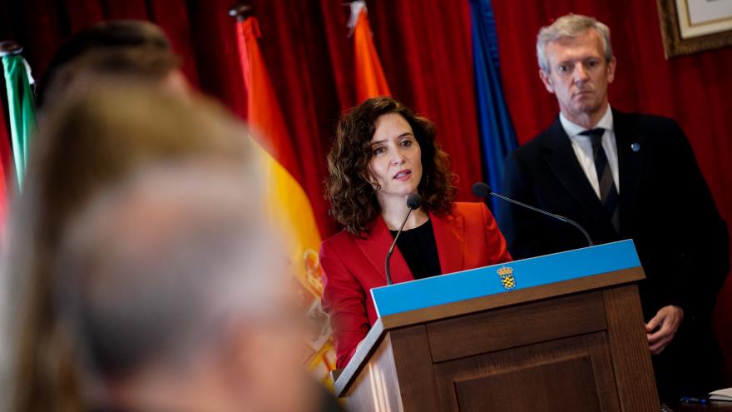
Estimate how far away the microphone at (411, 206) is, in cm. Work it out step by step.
Opposite edges: (417, 193), (386, 280)
Physical span across the view ≈ 31.4 cm
Apparent span = √((417 − 386)² + (280 − 193)²) = 92 px
Focal length ≈ 1850 px
Distance = focal length × physical span / apparent span = 1850 × 31.4 / 92 = 631.4 cm
